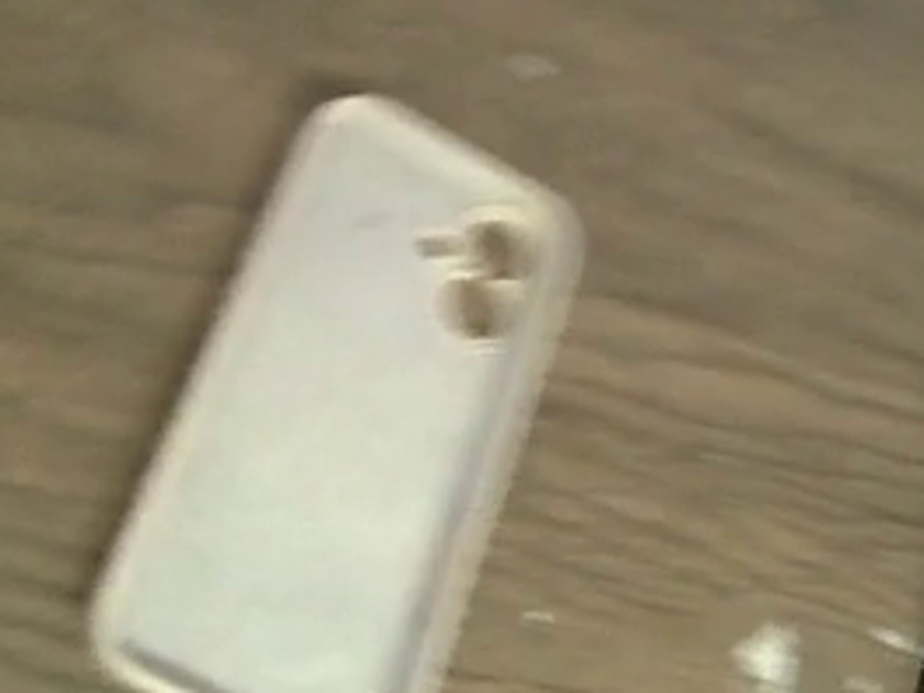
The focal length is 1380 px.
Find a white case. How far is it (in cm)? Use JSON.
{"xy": [306, 537], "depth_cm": 31.3}
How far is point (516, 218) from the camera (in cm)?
35.9
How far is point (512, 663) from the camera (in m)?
0.324
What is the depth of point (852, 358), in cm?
38.9
